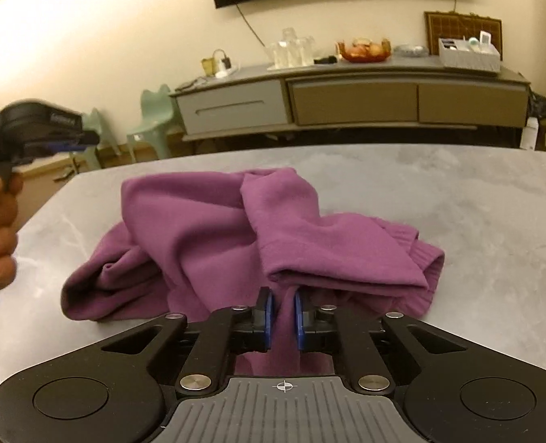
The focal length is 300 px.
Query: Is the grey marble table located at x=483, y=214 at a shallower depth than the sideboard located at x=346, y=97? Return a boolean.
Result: True
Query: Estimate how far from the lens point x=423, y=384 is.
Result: Around 0.2 ft
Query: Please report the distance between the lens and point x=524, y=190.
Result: Around 1.0 ft
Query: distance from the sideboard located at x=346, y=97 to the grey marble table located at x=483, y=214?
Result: Around 3.5 ft
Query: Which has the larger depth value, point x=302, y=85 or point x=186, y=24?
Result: Point x=186, y=24
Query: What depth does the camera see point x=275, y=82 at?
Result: Around 4.3 ft
